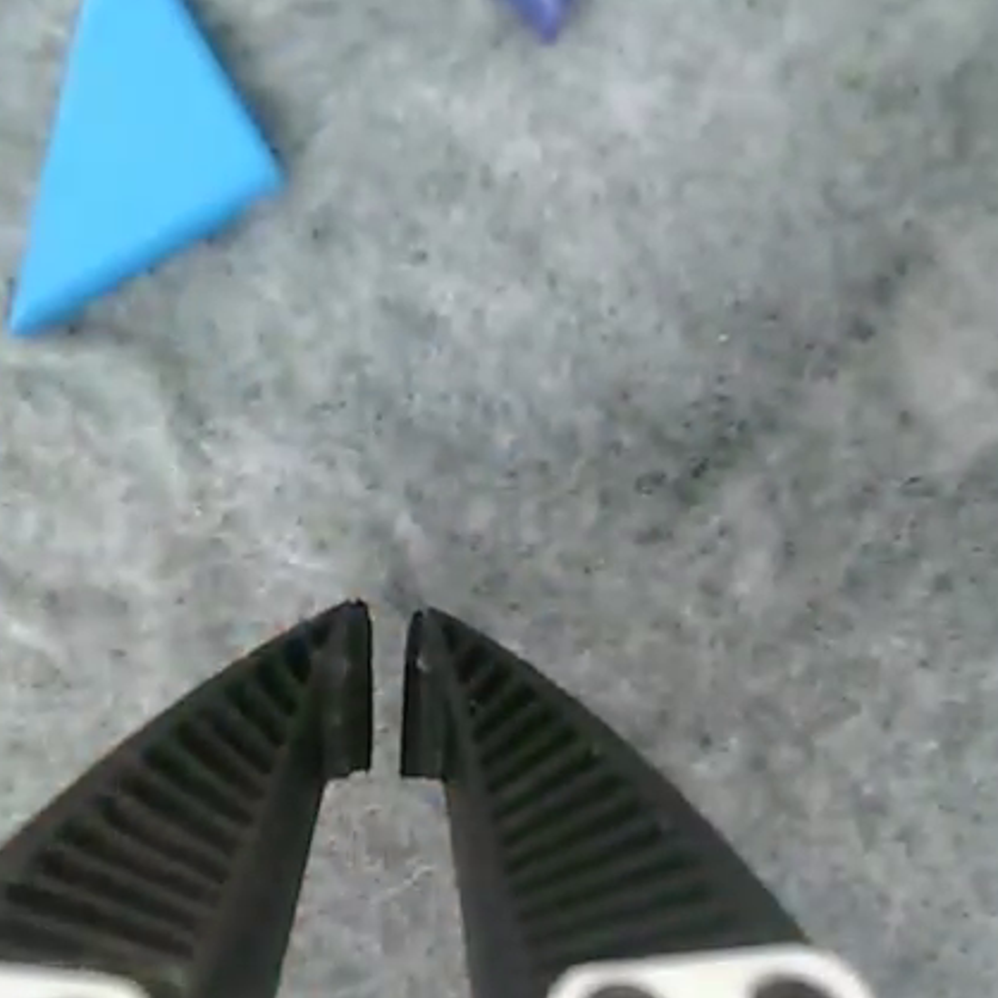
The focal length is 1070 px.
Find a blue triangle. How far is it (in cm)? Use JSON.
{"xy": [132, 127], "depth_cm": 11.7}
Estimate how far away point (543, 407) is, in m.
0.133
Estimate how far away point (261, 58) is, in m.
0.125
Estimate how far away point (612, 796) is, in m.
0.098
